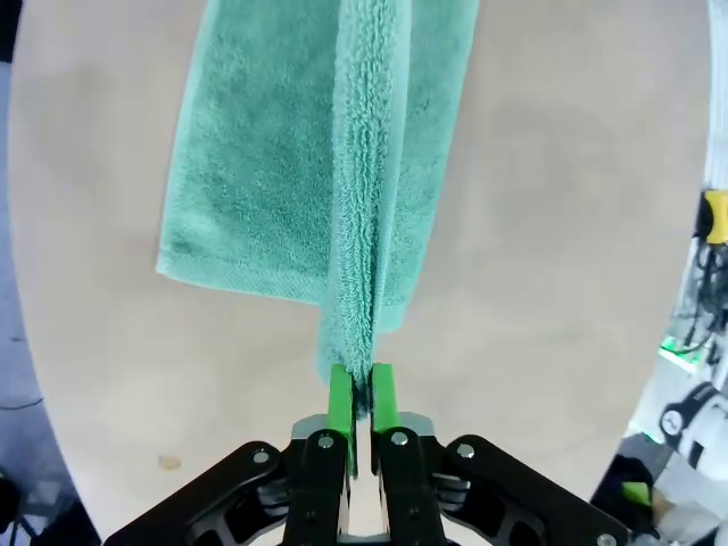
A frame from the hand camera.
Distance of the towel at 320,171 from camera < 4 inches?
nope
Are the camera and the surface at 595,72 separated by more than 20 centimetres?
yep
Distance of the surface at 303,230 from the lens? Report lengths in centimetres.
24.8 centimetres
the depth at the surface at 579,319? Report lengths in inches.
12.8 inches
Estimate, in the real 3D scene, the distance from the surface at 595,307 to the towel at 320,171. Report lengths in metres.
0.264 metres
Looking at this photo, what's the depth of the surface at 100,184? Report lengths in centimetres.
21.2 centimetres
